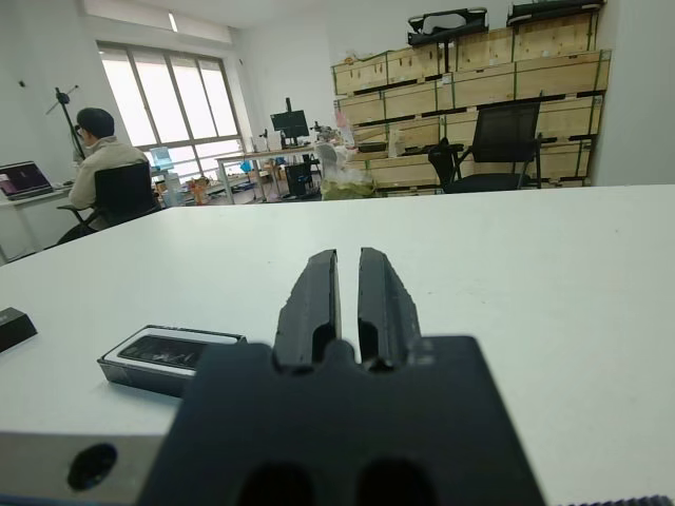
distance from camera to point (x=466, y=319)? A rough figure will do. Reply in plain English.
From the viewpoint of this photo, point (x=466, y=319) is 253 mm away.
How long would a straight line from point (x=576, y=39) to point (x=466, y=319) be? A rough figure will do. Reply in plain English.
The vector from point (x=576, y=39) to point (x=466, y=319) has a length of 2803 mm.
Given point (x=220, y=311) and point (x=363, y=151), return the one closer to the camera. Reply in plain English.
Of point (x=220, y=311) and point (x=363, y=151), the shallower in depth is point (x=220, y=311).
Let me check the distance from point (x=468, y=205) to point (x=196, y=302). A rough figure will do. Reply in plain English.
As the crow flies, point (x=468, y=205) to point (x=196, y=302) is 474 mm.
